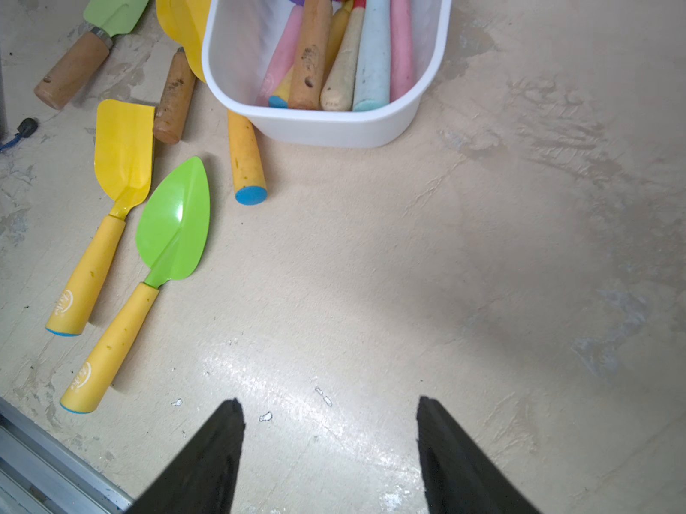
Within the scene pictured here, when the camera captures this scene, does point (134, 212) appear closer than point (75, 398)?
No

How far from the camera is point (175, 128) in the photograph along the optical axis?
245 mm

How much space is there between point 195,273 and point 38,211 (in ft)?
0.652

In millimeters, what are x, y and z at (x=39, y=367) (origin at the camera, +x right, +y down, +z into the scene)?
(-294, 100, 264)

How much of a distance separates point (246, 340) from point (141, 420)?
0.384 feet

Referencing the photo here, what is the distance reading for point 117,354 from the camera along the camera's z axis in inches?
8.99

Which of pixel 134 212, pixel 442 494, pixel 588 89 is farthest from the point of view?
pixel 134 212

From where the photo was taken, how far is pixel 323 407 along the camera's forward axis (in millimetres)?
226

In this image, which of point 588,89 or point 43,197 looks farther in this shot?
point 43,197

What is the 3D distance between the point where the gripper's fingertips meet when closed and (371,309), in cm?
13.8

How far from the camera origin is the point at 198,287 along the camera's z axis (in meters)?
0.253

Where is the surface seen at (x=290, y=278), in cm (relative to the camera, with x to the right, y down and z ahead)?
(-4.4, 1.7, 24.2)

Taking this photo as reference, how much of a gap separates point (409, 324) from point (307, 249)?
3.88 inches

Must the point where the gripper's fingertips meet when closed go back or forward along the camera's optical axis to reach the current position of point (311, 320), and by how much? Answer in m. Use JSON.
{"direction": "forward", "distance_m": 0.140}

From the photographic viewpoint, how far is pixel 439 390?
0.217 meters

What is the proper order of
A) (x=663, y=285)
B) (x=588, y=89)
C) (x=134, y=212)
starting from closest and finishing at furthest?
(x=663, y=285), (x=588, y=89), (x=134, y=212)

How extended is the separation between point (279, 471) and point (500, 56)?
14.01 inches

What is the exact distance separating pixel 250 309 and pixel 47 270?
0.736 feet

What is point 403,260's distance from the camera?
232 millimetres

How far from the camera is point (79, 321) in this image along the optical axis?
0.237m

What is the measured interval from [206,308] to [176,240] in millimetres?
63

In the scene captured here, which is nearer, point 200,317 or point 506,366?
point 506,366

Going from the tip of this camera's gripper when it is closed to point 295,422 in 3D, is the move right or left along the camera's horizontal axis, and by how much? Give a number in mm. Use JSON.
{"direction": "left", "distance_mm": 33}

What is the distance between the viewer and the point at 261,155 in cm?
26.0

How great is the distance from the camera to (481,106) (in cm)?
23.9

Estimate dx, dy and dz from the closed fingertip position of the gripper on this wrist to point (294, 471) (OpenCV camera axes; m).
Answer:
(-0.033, 0.104, 0.127)

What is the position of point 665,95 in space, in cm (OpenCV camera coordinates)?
(23.5, -11.0, 22.4)
